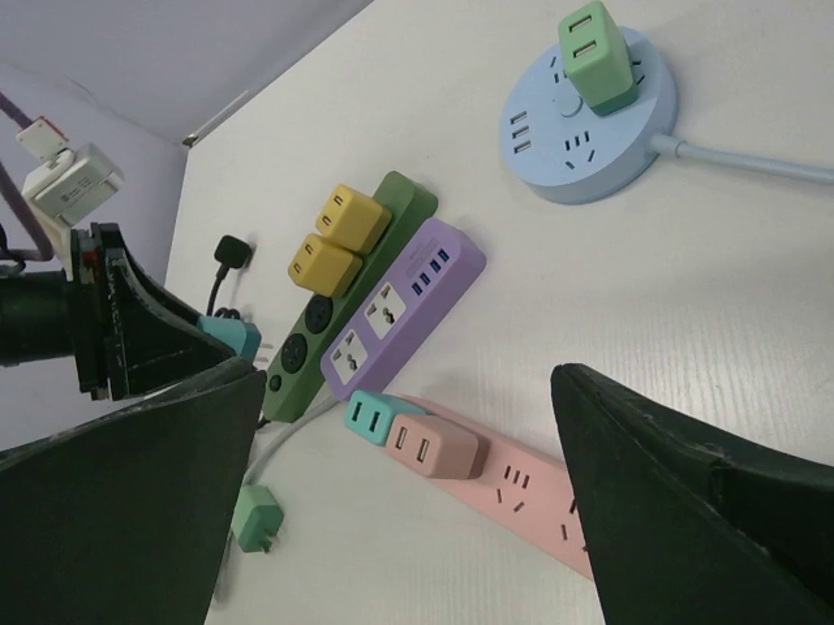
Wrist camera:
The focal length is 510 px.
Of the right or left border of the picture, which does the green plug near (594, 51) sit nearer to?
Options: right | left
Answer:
right
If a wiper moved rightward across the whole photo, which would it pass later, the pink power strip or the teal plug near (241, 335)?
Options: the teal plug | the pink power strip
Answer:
the pink power strip
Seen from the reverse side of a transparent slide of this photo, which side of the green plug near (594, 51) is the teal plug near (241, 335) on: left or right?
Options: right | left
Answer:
right
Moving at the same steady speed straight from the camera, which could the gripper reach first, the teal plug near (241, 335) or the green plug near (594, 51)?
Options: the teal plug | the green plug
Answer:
the green plug
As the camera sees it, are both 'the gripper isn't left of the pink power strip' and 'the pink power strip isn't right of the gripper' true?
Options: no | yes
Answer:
no
